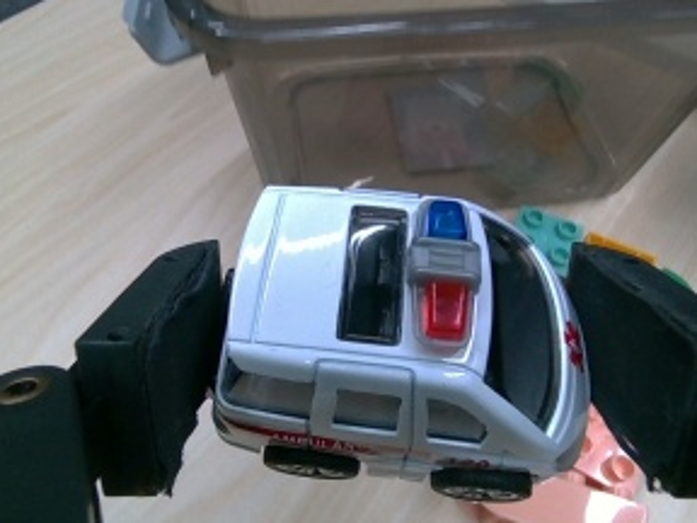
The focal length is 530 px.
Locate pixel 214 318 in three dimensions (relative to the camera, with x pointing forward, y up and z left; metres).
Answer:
(0.090, -0.010, 0.023)

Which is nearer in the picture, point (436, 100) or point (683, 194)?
point (436, 100)

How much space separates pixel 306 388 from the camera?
3.16 inches

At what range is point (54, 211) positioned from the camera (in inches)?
11.17

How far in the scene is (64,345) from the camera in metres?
0.245

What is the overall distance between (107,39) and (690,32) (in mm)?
349

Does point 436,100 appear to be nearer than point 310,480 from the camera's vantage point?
Yes

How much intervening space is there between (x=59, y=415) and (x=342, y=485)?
0.564ft

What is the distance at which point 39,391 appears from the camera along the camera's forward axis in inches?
2.55

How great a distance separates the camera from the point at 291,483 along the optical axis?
8.42 inches

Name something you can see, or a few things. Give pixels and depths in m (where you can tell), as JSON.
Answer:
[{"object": "ambulance", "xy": [400, 335], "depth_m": 0.078}, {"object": "pink brick", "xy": [577, 512], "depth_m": 0.178}, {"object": "clear grey bin", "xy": [468, 71]}, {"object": "teal brick", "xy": [548, 228], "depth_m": 0.252}]

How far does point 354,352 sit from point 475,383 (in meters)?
0.018

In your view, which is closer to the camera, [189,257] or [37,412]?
[37,412]

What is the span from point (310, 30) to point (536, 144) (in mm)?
113

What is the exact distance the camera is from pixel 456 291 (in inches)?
3.05

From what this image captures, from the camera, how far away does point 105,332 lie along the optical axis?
0.224 feet

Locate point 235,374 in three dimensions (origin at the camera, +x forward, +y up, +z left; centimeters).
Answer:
(8.2, -1.7, 1.7)

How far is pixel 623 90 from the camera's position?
0.195 metres
